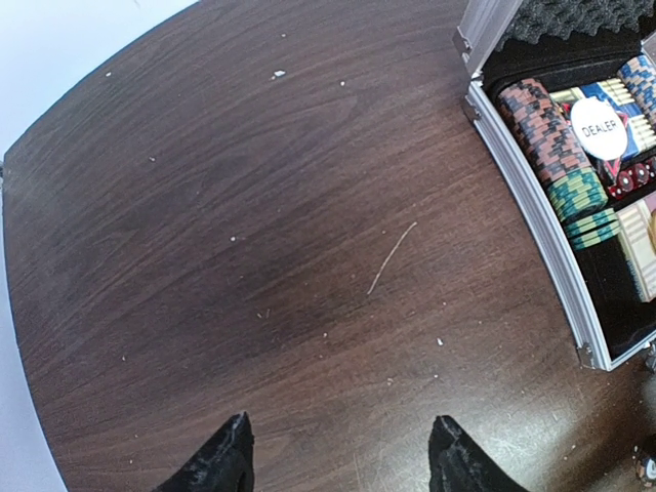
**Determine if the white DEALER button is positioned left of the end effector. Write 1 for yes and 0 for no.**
0

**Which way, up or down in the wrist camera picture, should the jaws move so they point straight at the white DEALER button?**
up

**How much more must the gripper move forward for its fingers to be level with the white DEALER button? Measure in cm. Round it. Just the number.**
13

